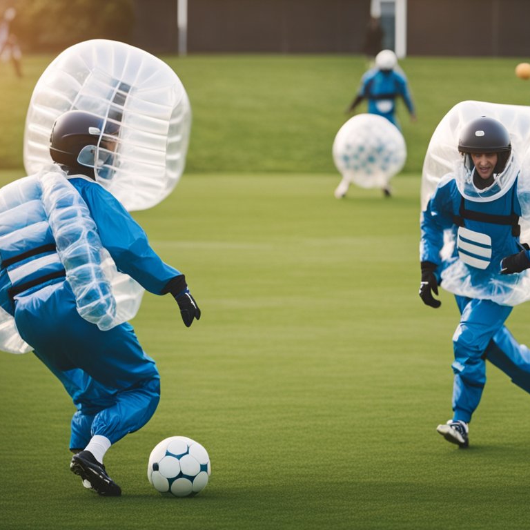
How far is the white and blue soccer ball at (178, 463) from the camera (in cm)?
1182.0
